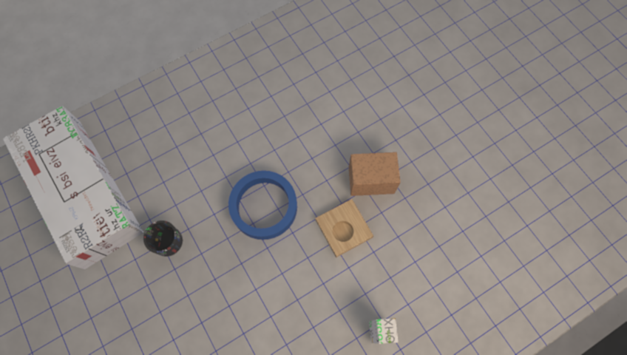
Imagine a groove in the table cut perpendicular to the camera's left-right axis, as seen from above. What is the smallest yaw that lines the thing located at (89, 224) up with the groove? 33°
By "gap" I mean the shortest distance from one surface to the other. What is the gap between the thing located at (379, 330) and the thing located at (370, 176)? 181 mm
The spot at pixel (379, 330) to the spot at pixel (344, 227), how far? 170 mm
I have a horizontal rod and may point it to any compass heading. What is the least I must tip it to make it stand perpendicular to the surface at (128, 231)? 0°
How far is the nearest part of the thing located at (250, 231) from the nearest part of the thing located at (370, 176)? 81 mm
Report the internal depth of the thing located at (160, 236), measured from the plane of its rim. 33 mm
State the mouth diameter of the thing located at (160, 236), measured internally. 40 mm
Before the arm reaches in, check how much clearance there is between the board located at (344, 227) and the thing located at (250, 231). 30 mm
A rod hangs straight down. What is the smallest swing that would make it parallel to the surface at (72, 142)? 90°
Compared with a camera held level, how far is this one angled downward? 71°
